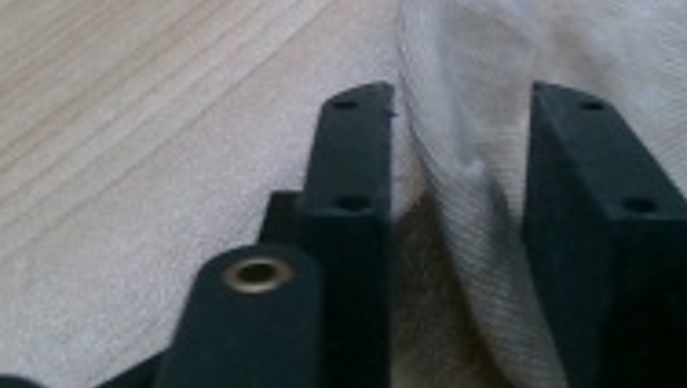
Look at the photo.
Measure how far the point at (564, 16) and the point at (1, 320) are from each other. Measure in cm.
roughly 8.8 centimetres
How far is the point at (301, 93) from where the picture was taken, in cm?
roughly 12.9 centimetres
Given the point at (582, 280) and the point at (1, 320), return the one farther from the camera.
the point at (1, 320)
Identify the one closer to the camera: the point at (418, 60) or the point at (663, 199).
the point at (663, 199)
How far off is the point at (564, 16) from whoever took this picture, in cm?
roughly 10.1 centimetres
Report the depth value at the point at (440, 34). Measure in cm.
roughly 9.8 centimetres
How far is the point at (663, 199) located from the point at (582, 280), in cm?
roughly 1.1 centimetres
If you stretched a string from the point at (440, 34) straight to the point at (301, 93), how long would it be, in cm?
roughly 3.6 centimetres
